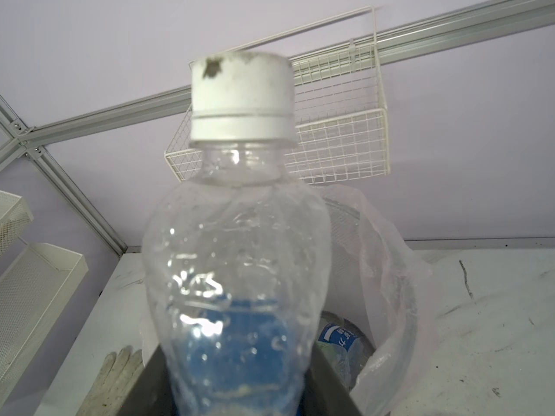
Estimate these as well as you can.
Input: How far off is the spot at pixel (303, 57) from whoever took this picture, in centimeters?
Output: 41.1 cm
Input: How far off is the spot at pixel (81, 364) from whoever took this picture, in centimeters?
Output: 63.2 cm
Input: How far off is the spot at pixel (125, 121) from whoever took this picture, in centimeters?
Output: 52.0 cm
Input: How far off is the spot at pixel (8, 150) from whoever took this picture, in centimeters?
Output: 56.4 cm
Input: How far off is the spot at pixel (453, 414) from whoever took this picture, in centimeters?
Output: 46.0 cm
